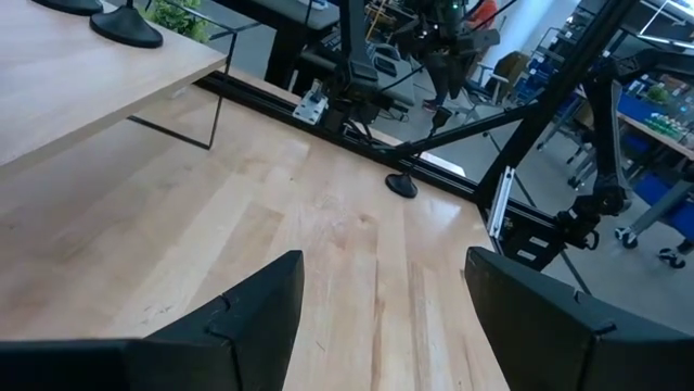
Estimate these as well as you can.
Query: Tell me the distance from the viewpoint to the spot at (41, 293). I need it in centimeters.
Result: about 28.2 cm
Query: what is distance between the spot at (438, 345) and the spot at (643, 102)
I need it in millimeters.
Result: about 4600 mm
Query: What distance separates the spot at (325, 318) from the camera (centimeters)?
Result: about 37.4 cm
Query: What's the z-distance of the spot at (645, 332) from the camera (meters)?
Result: about 0.056 m
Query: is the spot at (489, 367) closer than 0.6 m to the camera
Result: yep
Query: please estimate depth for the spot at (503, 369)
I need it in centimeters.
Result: about 8.6 cm
